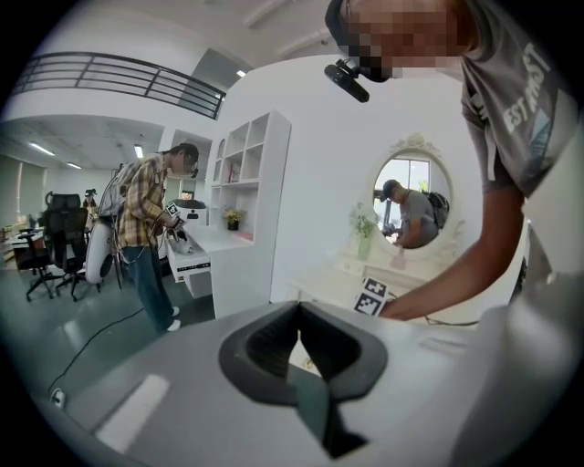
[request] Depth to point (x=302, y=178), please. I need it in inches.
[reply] around 42.4 in
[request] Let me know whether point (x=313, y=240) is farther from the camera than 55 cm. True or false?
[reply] true
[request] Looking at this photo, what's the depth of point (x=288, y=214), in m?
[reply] around 1.173 m
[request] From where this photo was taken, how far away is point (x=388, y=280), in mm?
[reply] around 639 mm
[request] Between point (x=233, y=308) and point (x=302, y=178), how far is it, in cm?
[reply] around 121.7 cm
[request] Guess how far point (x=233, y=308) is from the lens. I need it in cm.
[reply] around 100.2 cm
